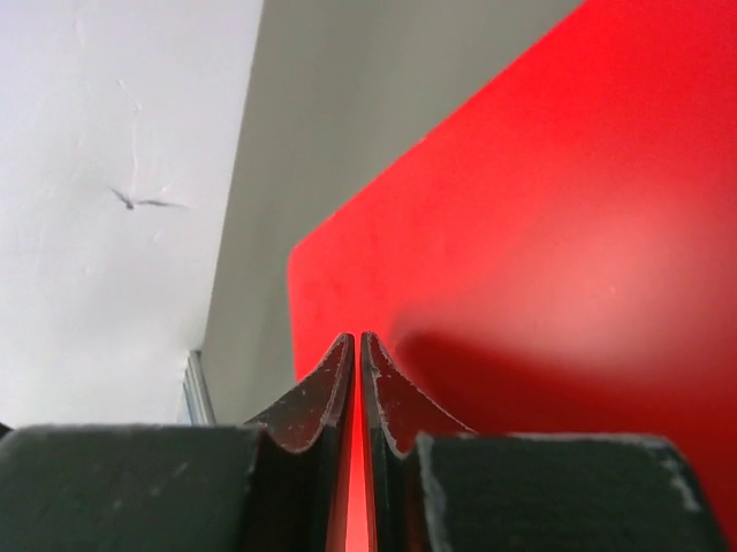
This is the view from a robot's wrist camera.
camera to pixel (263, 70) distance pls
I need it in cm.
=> 48.9 cm
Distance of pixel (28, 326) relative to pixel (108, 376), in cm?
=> 14.9 cm
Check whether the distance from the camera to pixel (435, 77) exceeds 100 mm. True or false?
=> true
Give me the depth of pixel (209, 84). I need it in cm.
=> 57.6 cm
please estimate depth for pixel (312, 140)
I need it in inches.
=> 14.5 in
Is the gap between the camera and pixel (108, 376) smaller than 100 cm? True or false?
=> true
